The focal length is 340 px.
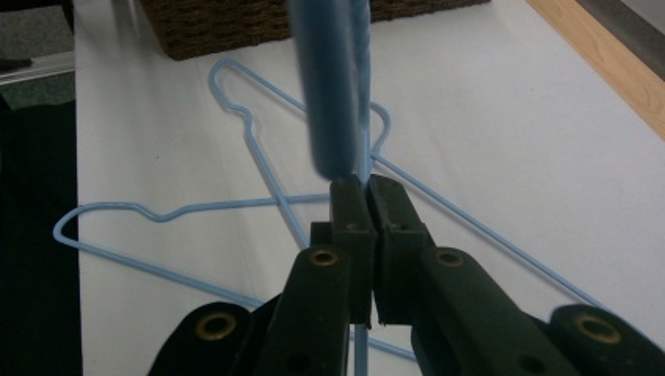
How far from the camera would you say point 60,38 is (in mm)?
1173

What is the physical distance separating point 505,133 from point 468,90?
5.7 centimetres

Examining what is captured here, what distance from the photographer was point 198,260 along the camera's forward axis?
9.42 inches

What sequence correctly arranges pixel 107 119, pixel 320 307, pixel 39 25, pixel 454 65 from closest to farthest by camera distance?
pixel 320 307
pixel 107 119
pixel 454 65
pixel 39 25

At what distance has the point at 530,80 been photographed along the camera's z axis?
342mm

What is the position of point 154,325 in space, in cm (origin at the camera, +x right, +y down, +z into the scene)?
(-11.4, 8.9, 21.8)

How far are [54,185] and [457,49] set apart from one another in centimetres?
40.8

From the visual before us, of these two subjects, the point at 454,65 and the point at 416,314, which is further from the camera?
the point at 454,65

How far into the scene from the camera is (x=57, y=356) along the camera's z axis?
0.228 metres

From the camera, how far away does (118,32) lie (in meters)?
0.339

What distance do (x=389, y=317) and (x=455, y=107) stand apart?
28.2 cm

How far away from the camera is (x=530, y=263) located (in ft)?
0.825

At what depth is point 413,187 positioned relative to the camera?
27.8 cm

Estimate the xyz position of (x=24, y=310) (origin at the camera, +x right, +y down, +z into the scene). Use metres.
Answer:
(-0.216, 0.087, 0.238)

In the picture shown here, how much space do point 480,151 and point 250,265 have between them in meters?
0.215

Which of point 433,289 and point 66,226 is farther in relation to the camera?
point 66,226

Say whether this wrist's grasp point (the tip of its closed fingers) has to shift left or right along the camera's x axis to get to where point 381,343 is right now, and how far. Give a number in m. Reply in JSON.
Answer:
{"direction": "right", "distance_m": 0.023}

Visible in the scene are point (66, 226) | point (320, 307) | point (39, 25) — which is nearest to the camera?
point (320, 307)

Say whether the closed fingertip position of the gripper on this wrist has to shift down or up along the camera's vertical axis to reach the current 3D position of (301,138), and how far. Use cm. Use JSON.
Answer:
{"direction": "up", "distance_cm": 4.8}

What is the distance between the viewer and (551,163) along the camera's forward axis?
0.295 metres

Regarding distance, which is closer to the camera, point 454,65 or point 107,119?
point 107,119

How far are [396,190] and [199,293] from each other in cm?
18.4

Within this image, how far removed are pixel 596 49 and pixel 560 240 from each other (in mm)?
283

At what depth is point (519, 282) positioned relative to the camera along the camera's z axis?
9.64 inches

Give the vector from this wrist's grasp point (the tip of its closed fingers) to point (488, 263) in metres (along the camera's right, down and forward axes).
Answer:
(0.106, 0.050, 0.138)

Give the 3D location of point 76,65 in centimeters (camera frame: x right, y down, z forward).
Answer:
(-24.0, -11.5, 31.8)

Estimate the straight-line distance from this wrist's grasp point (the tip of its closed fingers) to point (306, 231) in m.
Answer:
0.146
